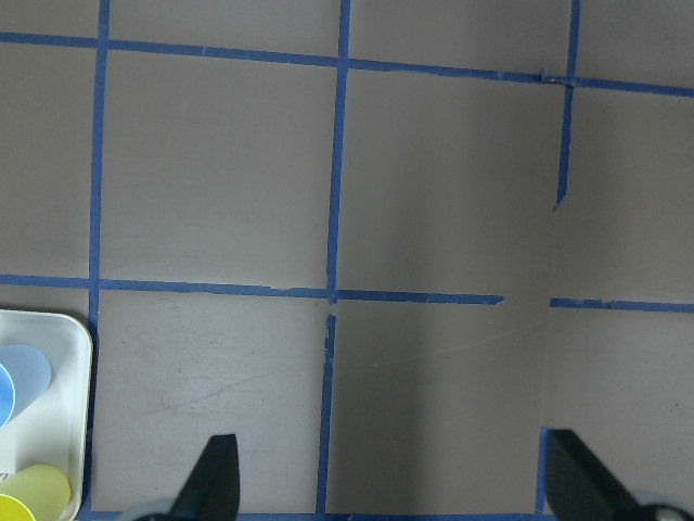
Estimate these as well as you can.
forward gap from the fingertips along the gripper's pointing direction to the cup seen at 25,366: 28.9 centimeters
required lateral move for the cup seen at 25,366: left
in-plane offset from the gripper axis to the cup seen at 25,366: 31.1 centimeters to the left / 7.1 centimeters down
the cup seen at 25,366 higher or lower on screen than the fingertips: higher
